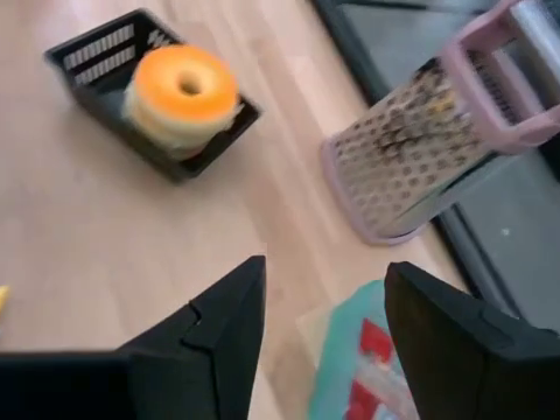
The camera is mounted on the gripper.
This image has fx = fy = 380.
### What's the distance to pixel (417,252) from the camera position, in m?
Approx. 0.466m

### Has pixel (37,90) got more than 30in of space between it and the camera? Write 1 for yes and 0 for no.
0

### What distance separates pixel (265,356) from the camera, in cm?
Approx. 33.7cm

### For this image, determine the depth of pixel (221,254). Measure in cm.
Approx. 35.9cm

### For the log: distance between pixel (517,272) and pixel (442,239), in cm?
Approx. 174.6cm

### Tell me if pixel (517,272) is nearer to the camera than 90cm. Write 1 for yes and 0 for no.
0

